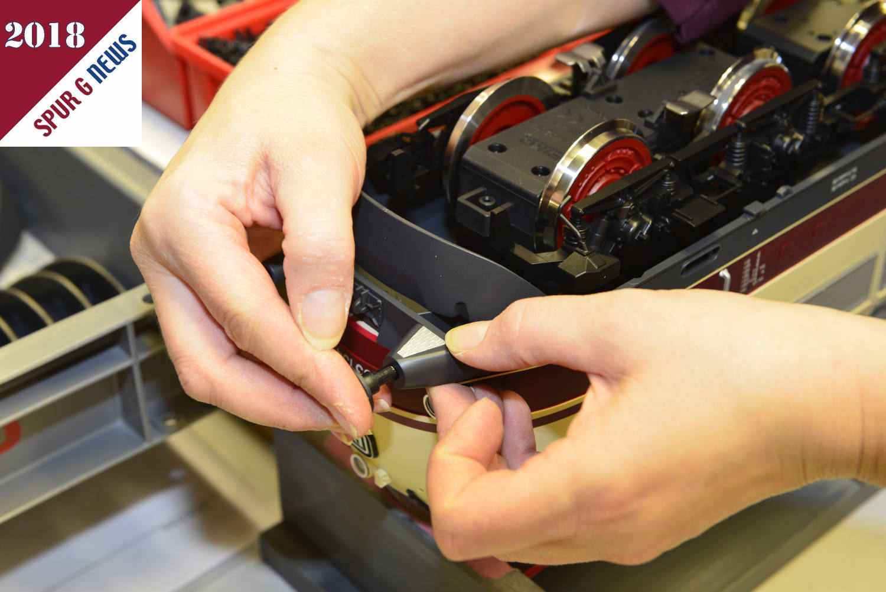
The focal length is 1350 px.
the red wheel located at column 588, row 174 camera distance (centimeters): 39.4
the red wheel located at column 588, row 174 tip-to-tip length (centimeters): 4.6
